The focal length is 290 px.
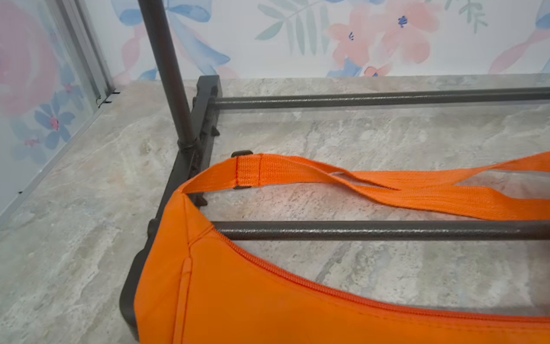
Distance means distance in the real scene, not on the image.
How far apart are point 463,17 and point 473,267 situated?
358mm

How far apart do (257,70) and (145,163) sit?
0.795ft

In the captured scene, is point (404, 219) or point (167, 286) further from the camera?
point (404, 219)

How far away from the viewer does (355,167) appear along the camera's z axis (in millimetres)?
271

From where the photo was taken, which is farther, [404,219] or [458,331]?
[404,219]

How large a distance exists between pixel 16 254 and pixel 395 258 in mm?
279

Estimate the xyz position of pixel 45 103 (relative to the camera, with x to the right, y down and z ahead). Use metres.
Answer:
(-0.302, -0.083, 0.372)

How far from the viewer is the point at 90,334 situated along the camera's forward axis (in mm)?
161

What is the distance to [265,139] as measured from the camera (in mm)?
309

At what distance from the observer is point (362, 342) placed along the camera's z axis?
0.481 feet

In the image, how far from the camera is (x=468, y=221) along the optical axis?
211 mm

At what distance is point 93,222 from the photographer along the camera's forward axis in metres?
0.228

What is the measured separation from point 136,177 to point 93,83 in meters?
0.263

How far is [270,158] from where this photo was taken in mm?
245

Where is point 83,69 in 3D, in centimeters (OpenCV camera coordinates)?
(-28.5, -14.1, 42.9)

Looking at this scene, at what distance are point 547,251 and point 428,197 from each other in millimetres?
76

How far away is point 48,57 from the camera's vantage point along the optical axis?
38.2 cm

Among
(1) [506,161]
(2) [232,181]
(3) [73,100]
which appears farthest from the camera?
(3) [73,100]

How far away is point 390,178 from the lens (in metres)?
0.249

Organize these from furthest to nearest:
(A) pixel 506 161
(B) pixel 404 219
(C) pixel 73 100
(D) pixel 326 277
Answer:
(C) pixel 73 100 → (A) pixel 506 161 → (B) pixel 404 219 → (D) pixel 326 277

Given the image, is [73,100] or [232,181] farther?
[73,100]

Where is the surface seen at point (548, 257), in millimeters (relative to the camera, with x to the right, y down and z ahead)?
(177, 53, 197)

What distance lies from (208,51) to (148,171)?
23.9 centimetres
